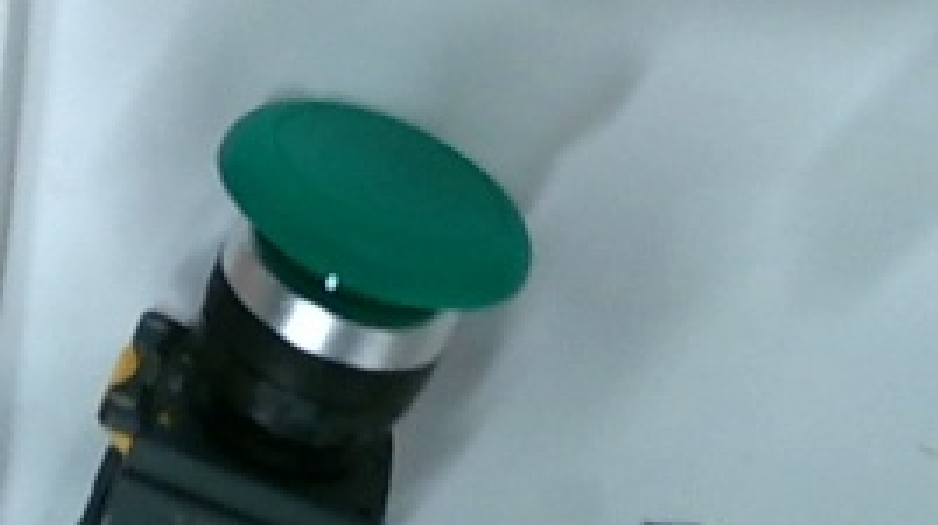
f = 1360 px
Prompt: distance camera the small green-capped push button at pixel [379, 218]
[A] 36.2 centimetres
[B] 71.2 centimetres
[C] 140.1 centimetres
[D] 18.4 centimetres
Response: D

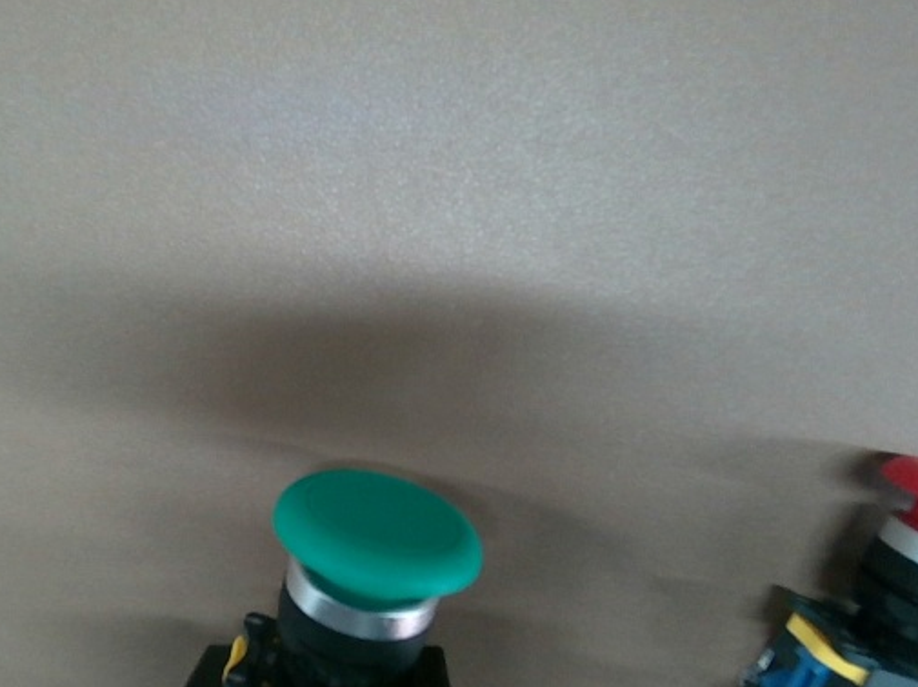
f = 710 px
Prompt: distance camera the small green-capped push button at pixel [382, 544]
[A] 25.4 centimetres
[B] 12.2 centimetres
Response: B

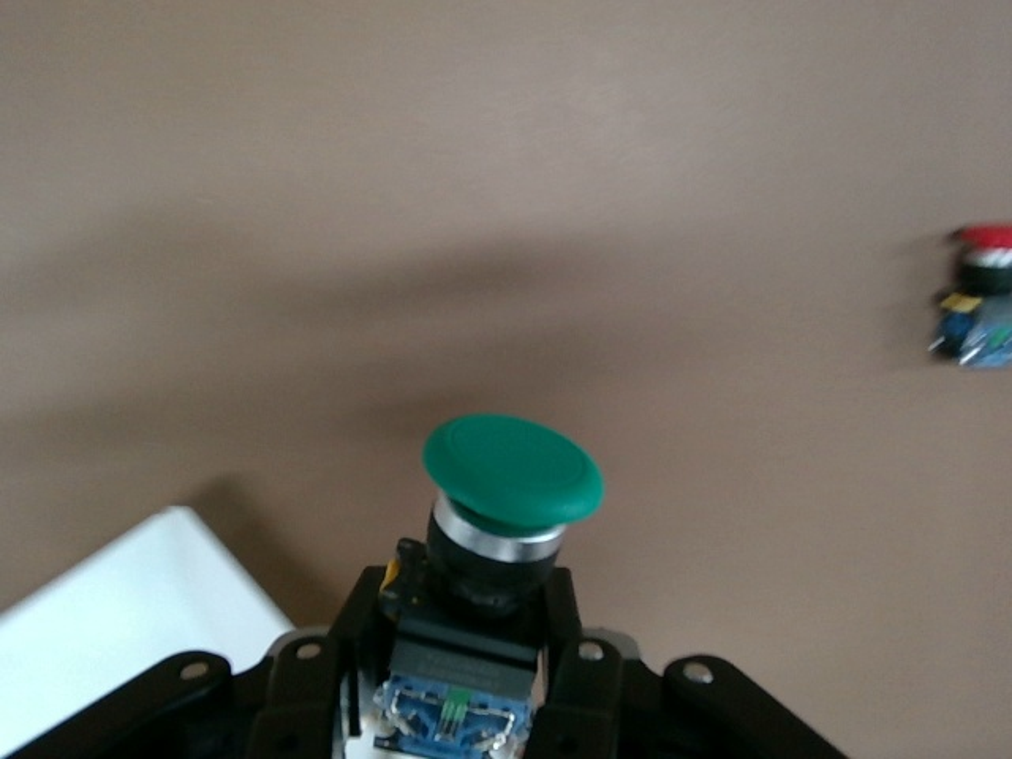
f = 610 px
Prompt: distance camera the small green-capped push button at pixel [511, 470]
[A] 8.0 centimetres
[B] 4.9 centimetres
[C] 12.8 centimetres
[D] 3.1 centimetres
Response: C

